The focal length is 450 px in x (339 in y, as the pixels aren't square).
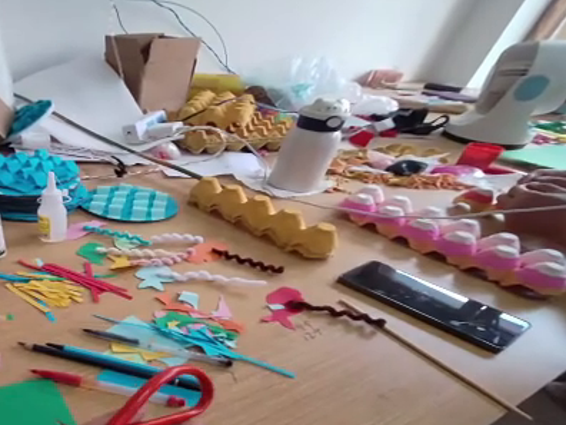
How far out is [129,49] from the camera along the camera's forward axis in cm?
105.5

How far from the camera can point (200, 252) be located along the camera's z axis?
1.791ft

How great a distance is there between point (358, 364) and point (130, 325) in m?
0.206

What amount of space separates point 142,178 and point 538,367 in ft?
1.968

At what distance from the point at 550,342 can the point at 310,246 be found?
0.819 feet

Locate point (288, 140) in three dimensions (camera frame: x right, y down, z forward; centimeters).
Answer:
(-0.1, -14.9, 82.2)

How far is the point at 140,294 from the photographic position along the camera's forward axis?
43.8 cm

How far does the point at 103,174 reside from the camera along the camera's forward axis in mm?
740

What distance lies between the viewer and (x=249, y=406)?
0.332 m

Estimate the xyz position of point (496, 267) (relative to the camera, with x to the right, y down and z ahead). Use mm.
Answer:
(232, 93, 646)

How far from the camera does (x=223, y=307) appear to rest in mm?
454

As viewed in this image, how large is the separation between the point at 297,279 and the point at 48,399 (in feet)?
1.094

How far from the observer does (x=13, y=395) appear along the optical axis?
0.878ft

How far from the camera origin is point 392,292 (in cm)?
56.5

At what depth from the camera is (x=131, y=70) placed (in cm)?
107.7

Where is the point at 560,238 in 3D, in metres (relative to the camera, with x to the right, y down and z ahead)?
(0.336, 0.058, 0.768)
